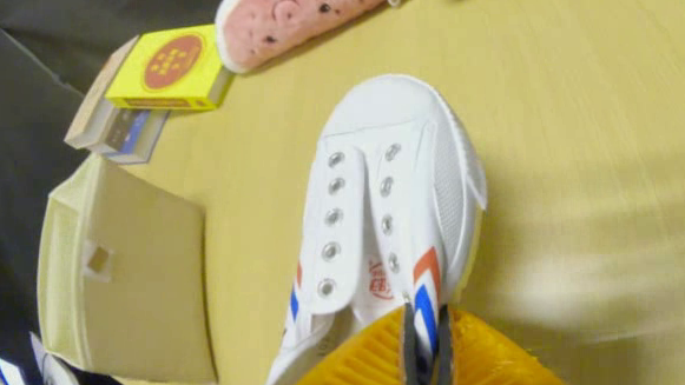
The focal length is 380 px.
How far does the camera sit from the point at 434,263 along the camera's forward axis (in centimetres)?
13.5

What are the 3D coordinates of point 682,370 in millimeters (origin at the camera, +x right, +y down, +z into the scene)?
(208, 157, 149)

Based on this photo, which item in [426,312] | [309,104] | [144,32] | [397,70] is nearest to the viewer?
[426,312]

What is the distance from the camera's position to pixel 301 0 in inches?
16.97

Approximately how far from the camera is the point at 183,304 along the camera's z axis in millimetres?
386

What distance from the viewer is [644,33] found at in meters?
0.247

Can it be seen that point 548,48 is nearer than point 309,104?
Yes

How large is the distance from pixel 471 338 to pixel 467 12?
0.421 metres

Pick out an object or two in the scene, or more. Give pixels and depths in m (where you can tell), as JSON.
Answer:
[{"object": "bare light-wood table", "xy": [643, 179], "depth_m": 0.214}, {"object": "storage box", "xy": [129, 272]}, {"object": "white sneaker", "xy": [382, 200], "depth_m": 0.157}]

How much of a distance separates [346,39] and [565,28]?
0.293 metres

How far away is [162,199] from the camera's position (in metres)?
0.421

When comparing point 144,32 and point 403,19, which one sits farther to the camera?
point 144,32

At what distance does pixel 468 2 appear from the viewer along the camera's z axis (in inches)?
15.54

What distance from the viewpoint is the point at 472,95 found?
0.330 meters

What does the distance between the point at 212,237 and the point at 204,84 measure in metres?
0.280

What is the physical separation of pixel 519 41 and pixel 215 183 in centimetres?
41.8

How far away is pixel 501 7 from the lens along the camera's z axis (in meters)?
0.363

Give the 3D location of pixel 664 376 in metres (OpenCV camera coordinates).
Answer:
(0.196, 0.160, 0.155)
